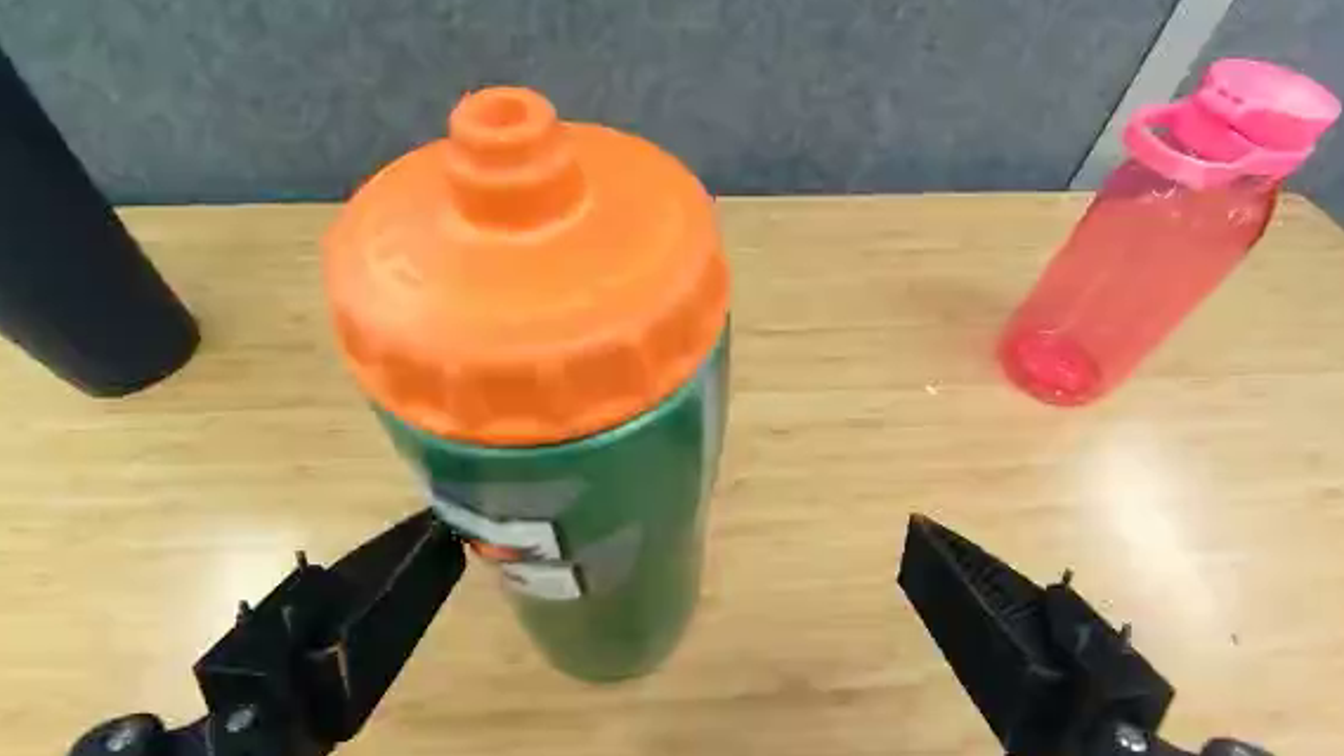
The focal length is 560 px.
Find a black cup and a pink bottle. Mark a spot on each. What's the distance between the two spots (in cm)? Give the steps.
Black cup: pixel (79, 327), depth ≈ 26.5 cm
Pink bottle: pixel (1175, 218), depth ≈ 22.5 cm
Gap in the image plane ≈ 49.2 cm
Depth gap = 26.5 − 22.5 = 4.0 cm
Total distance = √(gap in the image plane² + depth gap²) = √(49.2² + 4.0²) = 49.4 cm
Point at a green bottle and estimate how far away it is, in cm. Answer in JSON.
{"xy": [525, 268], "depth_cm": 7.8}
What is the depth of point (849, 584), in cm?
25.4
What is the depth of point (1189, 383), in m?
0.334
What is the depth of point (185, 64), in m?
0.359
